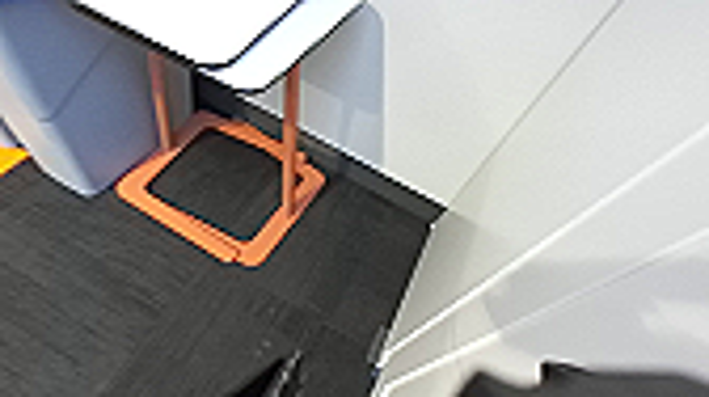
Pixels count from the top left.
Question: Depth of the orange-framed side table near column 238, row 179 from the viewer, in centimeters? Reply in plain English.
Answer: The camera is separated from the orange-framed side table near column 238, row 179 by 122.2 centimeters.

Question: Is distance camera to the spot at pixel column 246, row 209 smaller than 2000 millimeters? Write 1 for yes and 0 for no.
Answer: 1

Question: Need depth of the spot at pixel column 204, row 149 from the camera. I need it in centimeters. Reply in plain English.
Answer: The depth of the spot at pixel column 204, row 149 is 125.8 centimeters.

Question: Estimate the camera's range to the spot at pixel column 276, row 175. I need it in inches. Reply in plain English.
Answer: Looking through the camera, the spot at pixel column 276, row 175 is about 50.3 inches away.

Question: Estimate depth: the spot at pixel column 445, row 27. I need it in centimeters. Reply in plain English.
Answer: From where the picture was taken, the spot at pixel column 445, row 27 is about 90.9 centimeters away.

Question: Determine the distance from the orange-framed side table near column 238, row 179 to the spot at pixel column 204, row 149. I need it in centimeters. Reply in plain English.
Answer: The distance of the orange-framed side table near column 238, row 179 from the spot at pixel column 204, row 149 is about 16.4 centimeters.

